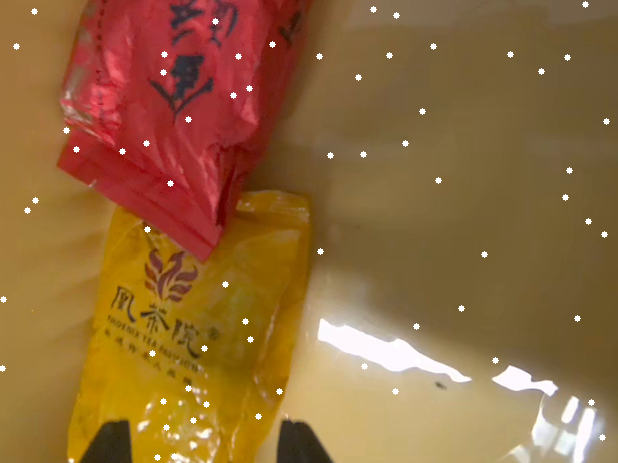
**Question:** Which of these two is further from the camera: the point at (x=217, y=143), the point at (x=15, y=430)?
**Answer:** the point at (x=15, y=430)

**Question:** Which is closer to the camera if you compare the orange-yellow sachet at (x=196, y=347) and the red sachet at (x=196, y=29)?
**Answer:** the red sachet

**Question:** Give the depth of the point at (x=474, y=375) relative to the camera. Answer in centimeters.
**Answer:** 12.5 centimeters

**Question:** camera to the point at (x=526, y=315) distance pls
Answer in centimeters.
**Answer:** 11.7 centimeters

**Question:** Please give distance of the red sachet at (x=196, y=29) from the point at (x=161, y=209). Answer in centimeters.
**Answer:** 4.2 centimeters

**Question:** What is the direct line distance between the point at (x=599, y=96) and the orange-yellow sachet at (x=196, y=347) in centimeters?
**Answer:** 9.8 centimeters

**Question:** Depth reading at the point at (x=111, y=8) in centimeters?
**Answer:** 9.5 centimeters

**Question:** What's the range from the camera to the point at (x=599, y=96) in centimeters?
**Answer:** 10.2 centimeters

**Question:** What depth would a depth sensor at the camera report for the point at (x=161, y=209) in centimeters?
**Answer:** 10.9 centimeters

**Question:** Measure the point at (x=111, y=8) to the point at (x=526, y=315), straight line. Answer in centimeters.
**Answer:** 11.3 centimeters

